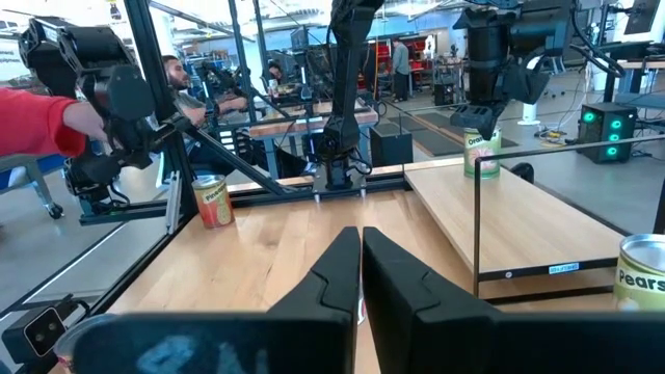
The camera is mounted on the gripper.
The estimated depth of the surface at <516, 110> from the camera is 497.5 cm.
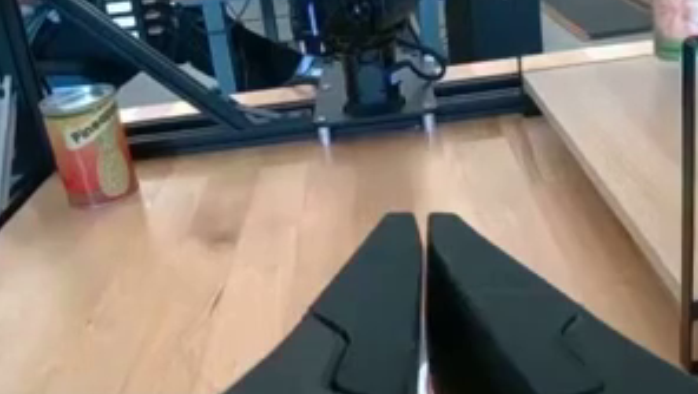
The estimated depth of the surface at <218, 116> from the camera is 80.2 cm.
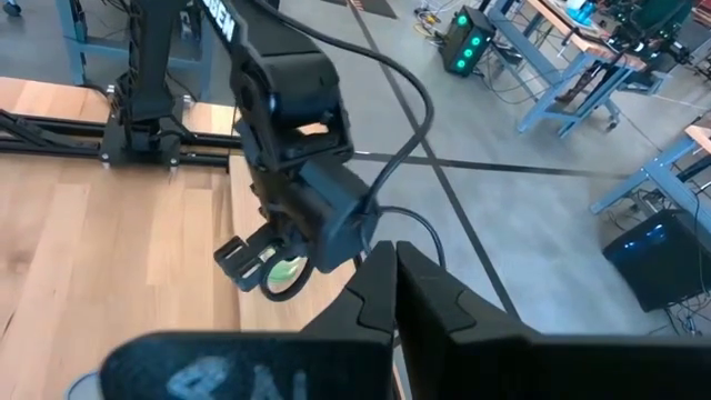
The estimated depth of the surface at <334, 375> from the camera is 3.4 cm.
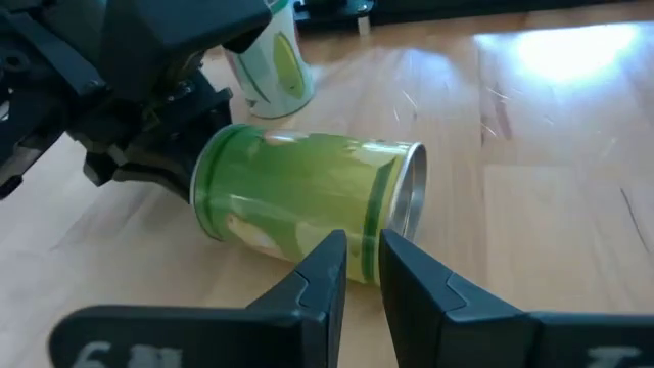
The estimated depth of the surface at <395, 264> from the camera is 8.4 cm.
